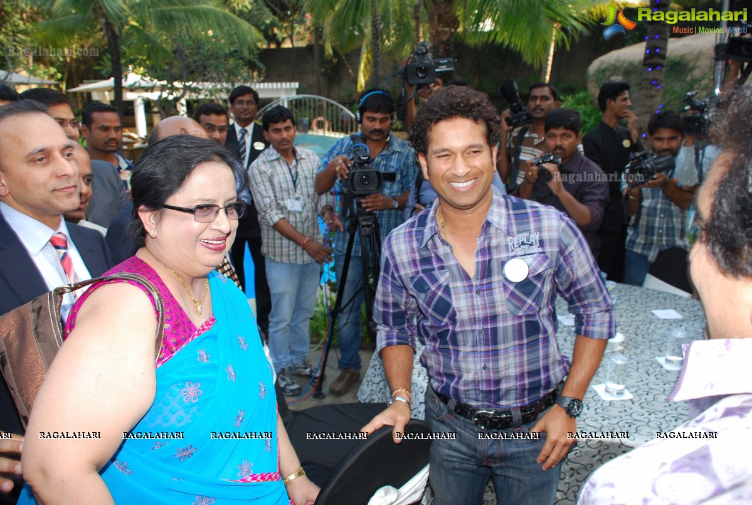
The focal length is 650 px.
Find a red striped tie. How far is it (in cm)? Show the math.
Location: (64, 256)
Edges: (56, 233), (74, 283)
Size in the image = sqrt((74 - 56)^2 + (283 - 233)^2) = 53 px
Actual size: about 11.9 cm
Distance from the camera = focal length * actual size / size in the image = 650 * 11.9 / 53 = 145.9 cm
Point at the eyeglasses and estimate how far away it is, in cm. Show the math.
Location: (211, 211)
Edges: (163, 207), (244, 211)
Size in the image = sqrt((244 - 163)^2 + (211 - 207)^2) = 81 px
Actual size: about 14.8 cm
Distance from the camera = focal length * actual size / size in the image = 650 * 14.8 / 81 = 118.8 cm
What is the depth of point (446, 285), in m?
1.365
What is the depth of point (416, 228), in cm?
143.4
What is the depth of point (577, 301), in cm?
138.0
